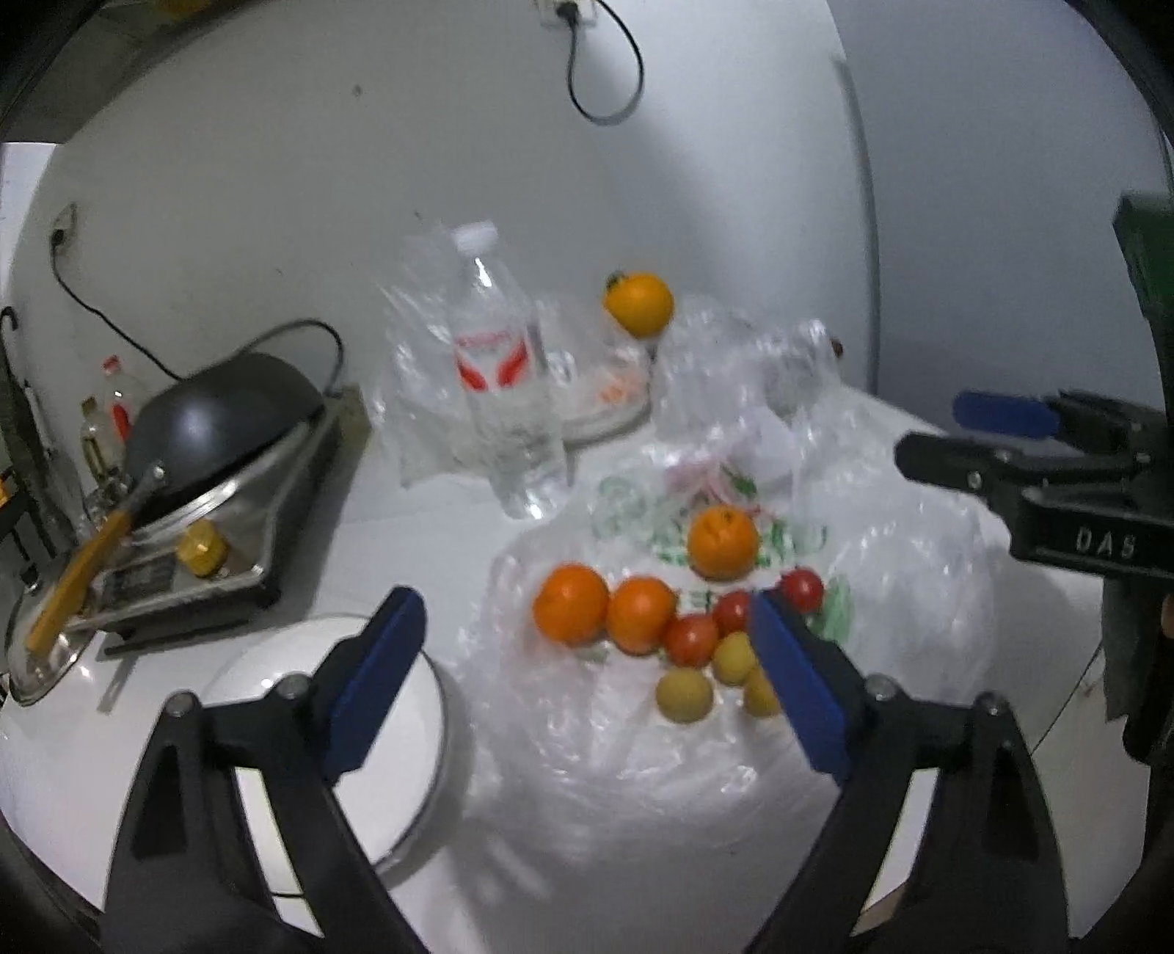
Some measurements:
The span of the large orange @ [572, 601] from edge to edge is 0.037 m.
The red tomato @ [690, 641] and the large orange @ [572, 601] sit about 0.063 m from each other.
